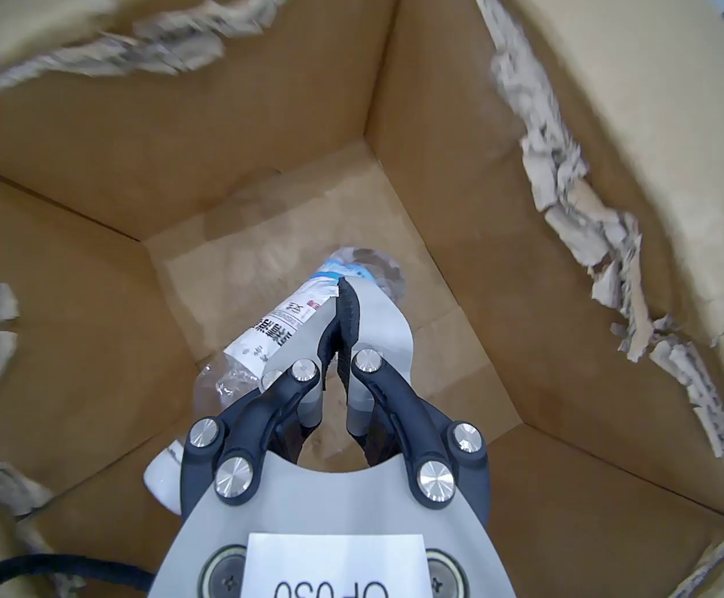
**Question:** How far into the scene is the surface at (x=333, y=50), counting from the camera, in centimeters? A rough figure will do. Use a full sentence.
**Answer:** The distance between the lens and the surface at (x=333, y=50) is 14 cm.

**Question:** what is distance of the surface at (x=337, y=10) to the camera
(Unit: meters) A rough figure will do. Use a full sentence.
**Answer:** From the viewpoint of this photo, the surface at (x=337, y=10) is 0.12 m away.

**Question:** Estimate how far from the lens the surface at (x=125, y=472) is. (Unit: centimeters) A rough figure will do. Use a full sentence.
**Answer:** The surface at (x=125, y=472) appears at a camera distance of 12 cm.

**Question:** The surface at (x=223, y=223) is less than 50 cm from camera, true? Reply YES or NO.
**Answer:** YES

